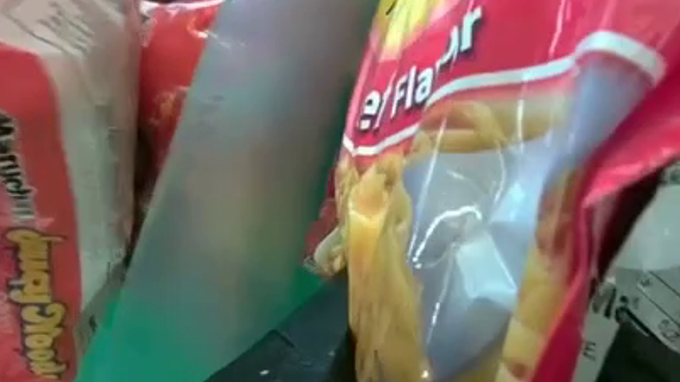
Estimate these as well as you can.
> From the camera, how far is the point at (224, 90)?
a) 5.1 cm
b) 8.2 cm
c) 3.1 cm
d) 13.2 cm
d)
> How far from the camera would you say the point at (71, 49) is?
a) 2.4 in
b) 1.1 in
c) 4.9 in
c)
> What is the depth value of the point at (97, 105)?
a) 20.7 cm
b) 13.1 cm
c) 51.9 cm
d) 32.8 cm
b)
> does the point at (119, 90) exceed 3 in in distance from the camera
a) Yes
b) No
a)
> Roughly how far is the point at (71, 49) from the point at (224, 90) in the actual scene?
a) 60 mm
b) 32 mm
b)
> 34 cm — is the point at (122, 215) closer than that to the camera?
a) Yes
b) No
a)
